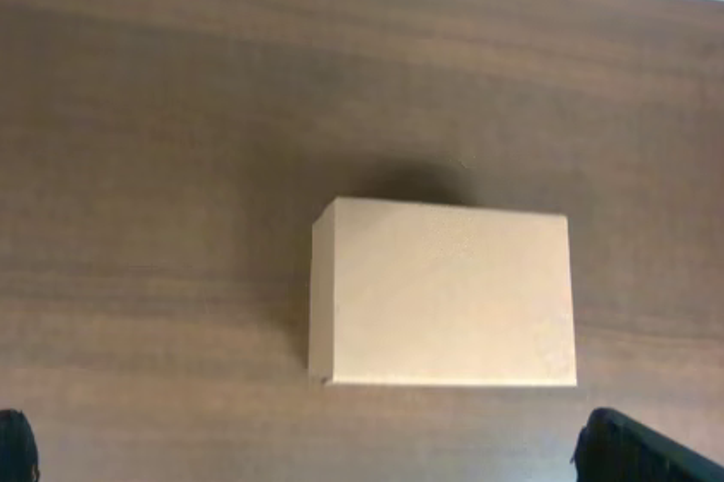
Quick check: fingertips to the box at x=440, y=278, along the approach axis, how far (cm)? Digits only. 30.0
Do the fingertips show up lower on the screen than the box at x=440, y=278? yes
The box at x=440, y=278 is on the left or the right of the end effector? right
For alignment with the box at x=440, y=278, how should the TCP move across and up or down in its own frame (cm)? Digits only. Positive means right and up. (9.7, -14.3)
